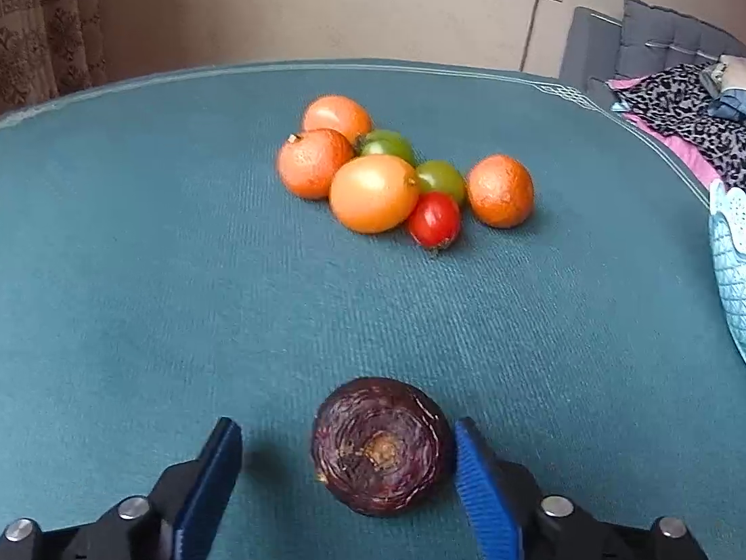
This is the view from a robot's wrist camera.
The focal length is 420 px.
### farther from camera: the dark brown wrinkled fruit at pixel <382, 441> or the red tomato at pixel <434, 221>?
I think the red tomato.

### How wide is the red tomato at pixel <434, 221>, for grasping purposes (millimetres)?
Approximately 23 millimetres.

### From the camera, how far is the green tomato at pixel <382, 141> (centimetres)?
About 20.1 centimetres from the camera.

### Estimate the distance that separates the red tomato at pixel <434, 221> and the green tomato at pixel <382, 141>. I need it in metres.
Approximately 0.054 metres.

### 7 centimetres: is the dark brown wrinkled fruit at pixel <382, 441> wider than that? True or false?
False.

